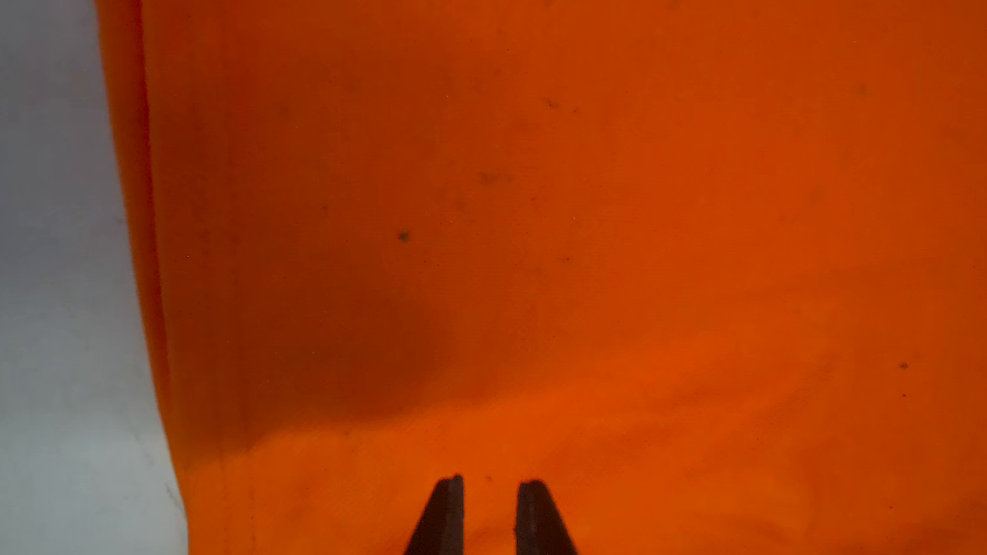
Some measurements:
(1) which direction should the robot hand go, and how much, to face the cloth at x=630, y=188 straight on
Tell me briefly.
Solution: Approximately 3.7 cm right and 4.9 cm up.
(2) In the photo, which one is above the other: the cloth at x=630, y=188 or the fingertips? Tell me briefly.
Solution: In the photo, the cloth at x=630, y=188 is above the fingertips.
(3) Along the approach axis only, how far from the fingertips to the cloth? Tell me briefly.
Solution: Roughly 5.3 cm.
